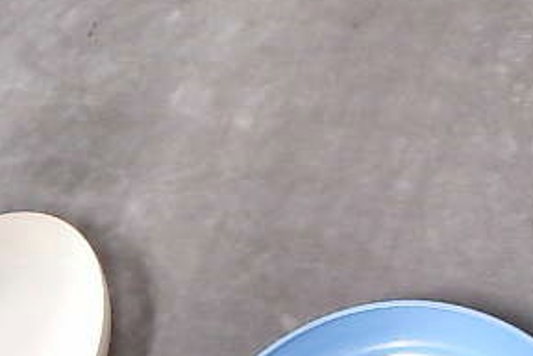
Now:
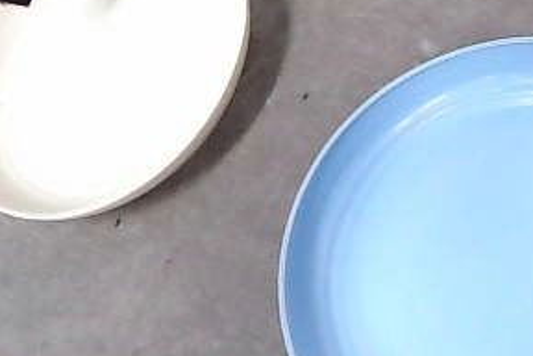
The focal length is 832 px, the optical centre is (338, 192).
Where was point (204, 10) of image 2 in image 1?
[68, 311]
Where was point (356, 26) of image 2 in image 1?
[217, 309]
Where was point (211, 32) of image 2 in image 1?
[75, 334]
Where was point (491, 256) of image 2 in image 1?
out of view
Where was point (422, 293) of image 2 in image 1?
out of view
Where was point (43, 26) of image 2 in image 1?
out of view
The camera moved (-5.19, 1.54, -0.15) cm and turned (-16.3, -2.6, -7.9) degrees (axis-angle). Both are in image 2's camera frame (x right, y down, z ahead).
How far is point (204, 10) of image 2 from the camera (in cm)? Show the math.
Match in image 1: (68, 311)
Lens distortion: small
With the camera's turn undone = (68, 311) rotated by (16.3, 2.6, 7.9) degrees = (110, 38)
Disparity in x = 110 - 204 = -94 px
Pixels from centre = 110 - 338 = -228 px
Depth = (focal length * move right - pixels from centre * move ahead) / disparity = (832 * (-5.19) - (-228) * (-0.15)) / (-94) = (-4318.08 - 34.2) / (-94) = -4352.28 / (-94) = 46.3 cm
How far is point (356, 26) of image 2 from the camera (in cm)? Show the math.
Match in image 1: (217, 309)
Lens distortion: small
With the camera's turn undone = (217, 309) rotated by (16.3, 2.6, 7.9) degrees = (257, 56)
Disparity in x = 257 - 356 = -99 px
Pixels from centre = 257 - 338 = -81 px
Depth = (focal length * move right - pixels from centre * move ahead) / disparity = (832 * (-5.19) - (-81) * (-0.15)) / (-99) = (-4318.08 - 12.15) / (-99) = -4330.23 / (-99) = 43.7 cm
